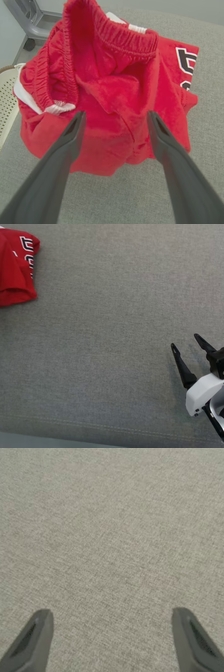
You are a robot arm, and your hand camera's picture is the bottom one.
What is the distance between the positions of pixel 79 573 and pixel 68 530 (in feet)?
0.132

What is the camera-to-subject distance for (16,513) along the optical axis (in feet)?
0.729

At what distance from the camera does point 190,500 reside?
233 mm

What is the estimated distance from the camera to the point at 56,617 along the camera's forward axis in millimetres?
162

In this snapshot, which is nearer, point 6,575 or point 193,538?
point 6,575

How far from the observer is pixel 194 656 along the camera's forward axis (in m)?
0.082

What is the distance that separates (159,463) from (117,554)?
0.389ft

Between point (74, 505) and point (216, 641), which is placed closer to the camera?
point (216, 641)

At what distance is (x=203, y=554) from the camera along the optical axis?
19.4 cm

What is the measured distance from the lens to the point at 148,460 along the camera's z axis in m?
0.276

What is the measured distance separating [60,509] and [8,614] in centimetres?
9.3

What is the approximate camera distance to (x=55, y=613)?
164 millimetres

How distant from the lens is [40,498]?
234 mm

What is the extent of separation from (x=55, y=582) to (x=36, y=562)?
0.069ft

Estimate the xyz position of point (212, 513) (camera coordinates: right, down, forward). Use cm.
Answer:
(7.2, -3.3, 22.3)

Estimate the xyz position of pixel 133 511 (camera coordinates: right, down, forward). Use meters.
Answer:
(0.015, -0.035, 0.223)

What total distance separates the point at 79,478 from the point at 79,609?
12.8 centimetres

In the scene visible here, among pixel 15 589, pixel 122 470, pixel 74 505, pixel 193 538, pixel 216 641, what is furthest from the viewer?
pixel 122 470

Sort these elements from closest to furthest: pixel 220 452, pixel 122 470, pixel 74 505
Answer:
pixel 74 505 < pixel 122 470 < pixel 220 452

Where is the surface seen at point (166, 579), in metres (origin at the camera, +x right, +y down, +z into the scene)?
(0.032, 0.012, 0.179)

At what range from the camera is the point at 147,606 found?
16.7 cm

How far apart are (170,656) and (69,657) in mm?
51
